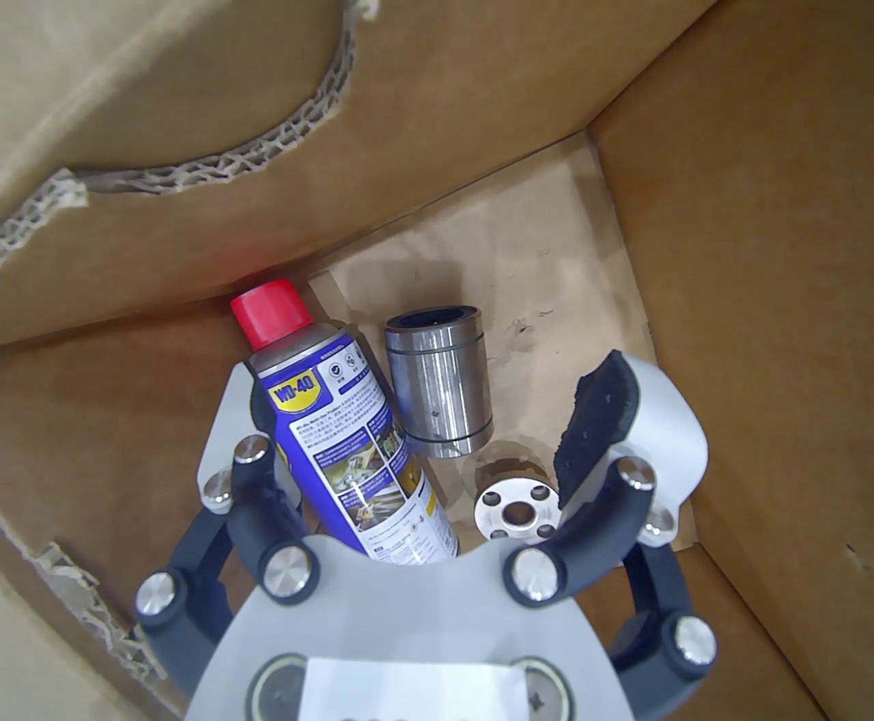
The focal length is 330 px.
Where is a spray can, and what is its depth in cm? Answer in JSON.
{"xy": [341, 422], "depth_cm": 15.5}
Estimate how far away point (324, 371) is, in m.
0.15
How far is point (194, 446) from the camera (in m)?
0.14
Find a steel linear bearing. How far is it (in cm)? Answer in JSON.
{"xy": [437, 378], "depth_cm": 15.2}
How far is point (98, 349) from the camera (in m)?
0.12
